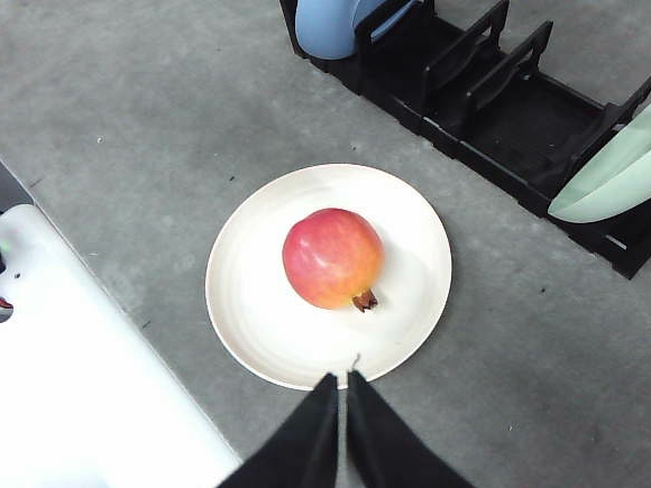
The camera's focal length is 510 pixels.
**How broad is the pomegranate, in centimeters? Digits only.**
7.6

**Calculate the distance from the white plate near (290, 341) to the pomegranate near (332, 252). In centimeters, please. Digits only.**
8.7

